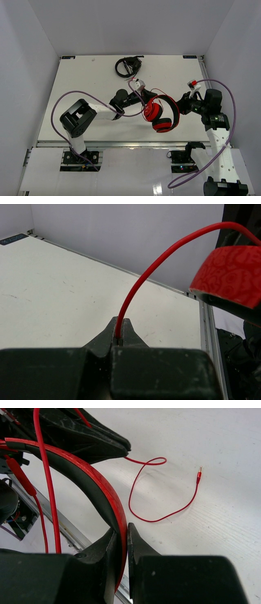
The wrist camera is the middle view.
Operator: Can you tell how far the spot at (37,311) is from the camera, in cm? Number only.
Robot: 36.3
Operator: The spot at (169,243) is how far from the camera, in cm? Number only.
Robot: 53.6
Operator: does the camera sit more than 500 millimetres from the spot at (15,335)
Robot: no
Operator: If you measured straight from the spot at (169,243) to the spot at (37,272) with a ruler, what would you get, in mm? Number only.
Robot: 426
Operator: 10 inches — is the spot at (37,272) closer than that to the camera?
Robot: no
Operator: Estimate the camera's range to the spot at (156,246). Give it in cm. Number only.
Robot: 55.4
